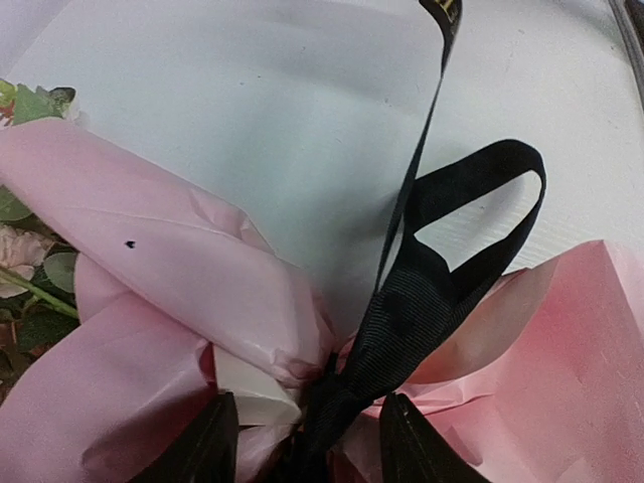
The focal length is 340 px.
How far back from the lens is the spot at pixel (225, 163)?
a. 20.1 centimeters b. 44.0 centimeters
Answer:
a
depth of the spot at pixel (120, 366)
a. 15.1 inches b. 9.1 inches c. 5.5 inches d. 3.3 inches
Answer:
d
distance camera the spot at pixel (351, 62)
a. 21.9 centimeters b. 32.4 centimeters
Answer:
a
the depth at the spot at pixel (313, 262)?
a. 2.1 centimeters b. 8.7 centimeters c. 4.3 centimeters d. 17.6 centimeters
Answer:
d
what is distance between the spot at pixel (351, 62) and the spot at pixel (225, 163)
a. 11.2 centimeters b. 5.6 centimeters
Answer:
a
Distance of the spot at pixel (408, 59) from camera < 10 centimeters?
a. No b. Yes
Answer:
a
